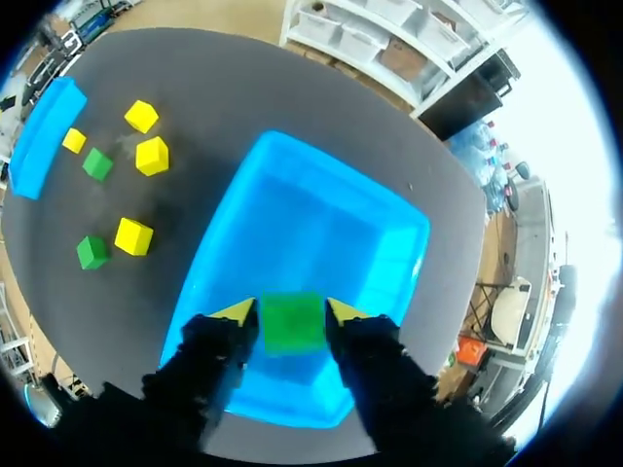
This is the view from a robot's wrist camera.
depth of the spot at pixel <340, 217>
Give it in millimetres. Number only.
216
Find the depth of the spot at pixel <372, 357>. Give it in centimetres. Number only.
6.3
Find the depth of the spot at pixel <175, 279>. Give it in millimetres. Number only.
184
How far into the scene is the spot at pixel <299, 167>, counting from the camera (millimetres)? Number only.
171
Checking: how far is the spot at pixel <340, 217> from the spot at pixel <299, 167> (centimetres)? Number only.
7.5
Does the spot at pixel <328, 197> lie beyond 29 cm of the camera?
no
